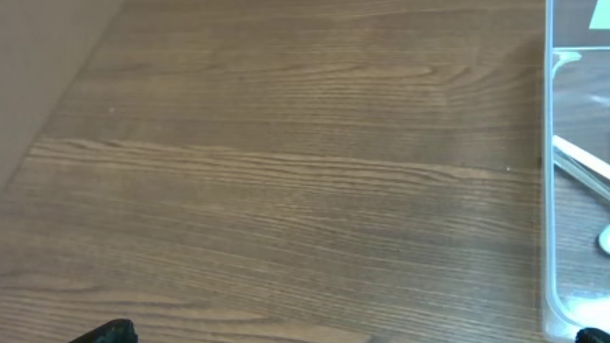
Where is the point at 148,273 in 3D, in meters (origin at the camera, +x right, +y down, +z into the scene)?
(-0.145, 0.097, 0.434)

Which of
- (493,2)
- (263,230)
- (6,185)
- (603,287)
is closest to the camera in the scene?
(603,287)

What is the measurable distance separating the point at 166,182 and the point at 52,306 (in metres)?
0.156

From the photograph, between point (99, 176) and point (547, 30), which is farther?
point (99, 176)

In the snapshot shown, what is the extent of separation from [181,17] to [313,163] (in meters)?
0.336

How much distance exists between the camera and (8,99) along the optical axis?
0.557 meters

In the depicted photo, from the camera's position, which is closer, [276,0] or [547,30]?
[547,30]

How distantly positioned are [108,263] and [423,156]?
0.322 metres

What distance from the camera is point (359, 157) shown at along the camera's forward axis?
432 millimetres

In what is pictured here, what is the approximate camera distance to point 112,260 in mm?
455

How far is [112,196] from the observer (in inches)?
19.70

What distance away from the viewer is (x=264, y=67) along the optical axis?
539 millimetres

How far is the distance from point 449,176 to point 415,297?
11.5 cm

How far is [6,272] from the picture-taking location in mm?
487

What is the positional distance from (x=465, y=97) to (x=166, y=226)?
1.065 feet

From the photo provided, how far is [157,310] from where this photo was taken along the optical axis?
410 mm

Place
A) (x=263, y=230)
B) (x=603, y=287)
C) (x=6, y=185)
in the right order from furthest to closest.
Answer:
(x=6, y=185) → (x=263, y=230) → (x=603, y=287)

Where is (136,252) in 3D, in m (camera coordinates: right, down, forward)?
(-0.162, 0.079, 0.451)

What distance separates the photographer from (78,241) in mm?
480

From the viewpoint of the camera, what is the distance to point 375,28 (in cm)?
52.1

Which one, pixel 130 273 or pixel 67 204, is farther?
pixel 67 204

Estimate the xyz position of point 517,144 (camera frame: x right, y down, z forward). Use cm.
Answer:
(19.5, -2.5, 38.8)

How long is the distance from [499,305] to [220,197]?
0.278m
